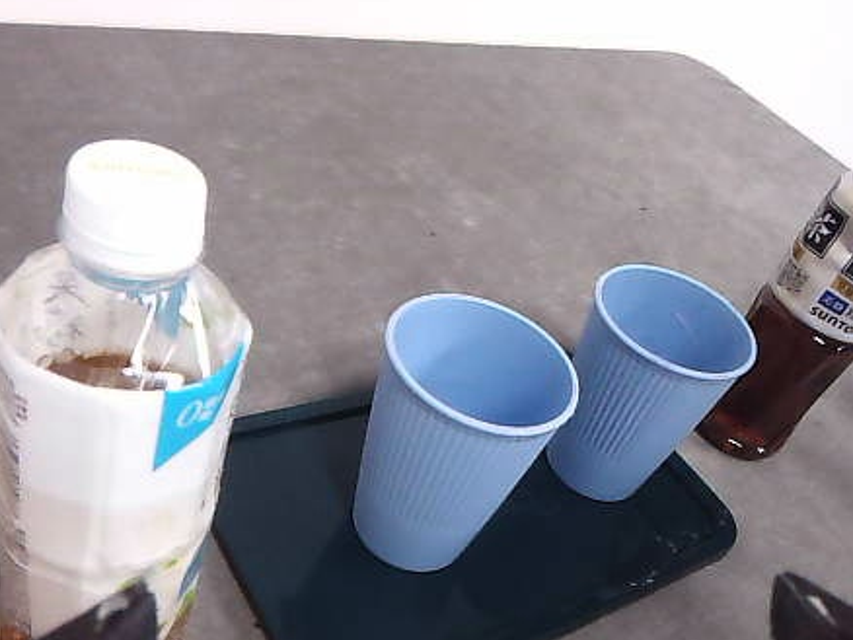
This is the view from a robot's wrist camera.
Q1. How does the tray located at (608, 547) compare with the jasmine bottle located at (111, 413) in distance from the camera? Select closer or farther.
(A) farther
(B) closer
A1. A

Q2. Are the robot's fingers to the right of the oolong bottle located at (842, 304)?
(A) No
(B) Yes
A2. A

Q3. To reach the jasmine bottle located at (111, 413), does the tray located at (608, 547) need to go left or right, judging by the image?
(A) right
(B) left
A3. B

